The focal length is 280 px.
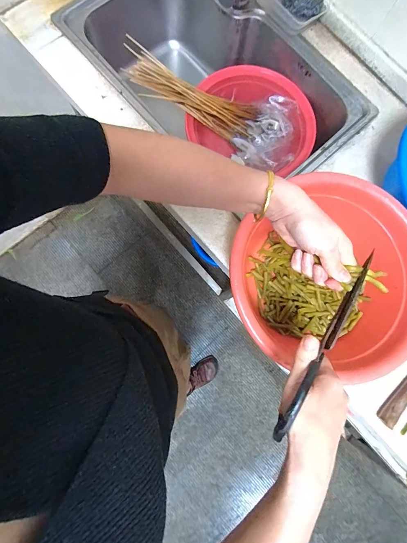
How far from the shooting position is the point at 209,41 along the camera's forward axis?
0.81m

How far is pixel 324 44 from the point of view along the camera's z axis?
2.152 feet

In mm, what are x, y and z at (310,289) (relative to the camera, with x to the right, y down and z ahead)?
(198, 33, 524)

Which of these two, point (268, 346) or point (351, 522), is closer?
point (268, 346)

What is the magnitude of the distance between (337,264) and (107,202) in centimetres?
124.2

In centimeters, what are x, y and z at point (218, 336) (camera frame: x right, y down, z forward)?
(7.0, 30.4, 134.3)

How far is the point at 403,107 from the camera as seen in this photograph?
0.65m

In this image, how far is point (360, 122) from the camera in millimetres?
623

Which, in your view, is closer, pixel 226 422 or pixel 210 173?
pixel 210 173

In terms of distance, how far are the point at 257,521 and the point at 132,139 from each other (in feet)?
1.25

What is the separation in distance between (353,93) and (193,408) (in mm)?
1276

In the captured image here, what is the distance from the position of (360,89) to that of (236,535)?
33.59 inches

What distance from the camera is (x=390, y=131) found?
638 millimetres

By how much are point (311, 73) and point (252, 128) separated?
0.20 meters

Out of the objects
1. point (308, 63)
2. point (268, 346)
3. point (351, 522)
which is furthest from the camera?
point (351, 522)

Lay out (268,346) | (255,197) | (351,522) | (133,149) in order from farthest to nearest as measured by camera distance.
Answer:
(351,522) → (268,346) → (255,197) → (133,149)

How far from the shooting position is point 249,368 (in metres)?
1.35

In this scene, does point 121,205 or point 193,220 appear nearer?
point 193,220

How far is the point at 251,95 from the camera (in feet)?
2.37

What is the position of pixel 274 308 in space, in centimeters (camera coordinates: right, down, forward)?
(13.5, 7.0, 53.7)

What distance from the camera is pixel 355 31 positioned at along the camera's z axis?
0.62m

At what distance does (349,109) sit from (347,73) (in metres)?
0.10

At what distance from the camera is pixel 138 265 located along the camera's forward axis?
1.37m
